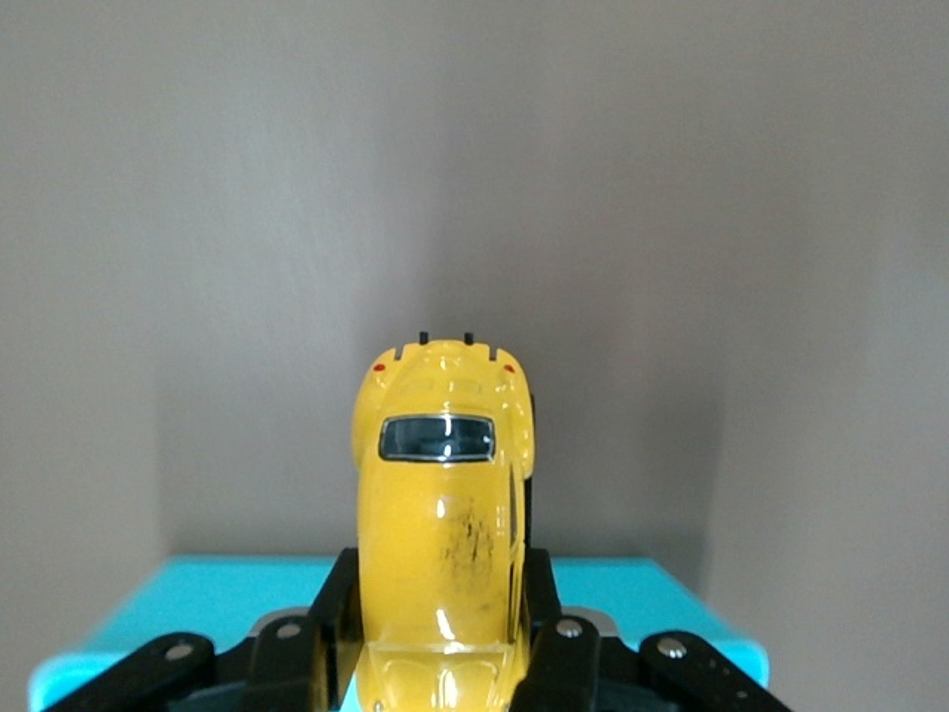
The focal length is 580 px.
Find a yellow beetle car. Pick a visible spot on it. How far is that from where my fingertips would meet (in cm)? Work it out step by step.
Where the fingertips would meet: pixel (443, 579), depth ≈ 16.4 cm
Yellow beetle car: pixel (442, 419), depth ≈ 13.9 cm
Ahead = object depth - fingertip depth = 13.9 - 16.4 = -2.5 cm
Right of the fingertips ≈ 0.2 cm
Down from the fingertips ≈ -4.9 cm
Total distance = sqrt(ahead^2 + right^2 + down^2) = sqrt((-2.5)^2 + 0.2^2 + (-4.9)^2) = 5.5 cm
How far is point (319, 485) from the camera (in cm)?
30.8
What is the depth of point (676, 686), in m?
0.10
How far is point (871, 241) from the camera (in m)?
0.31
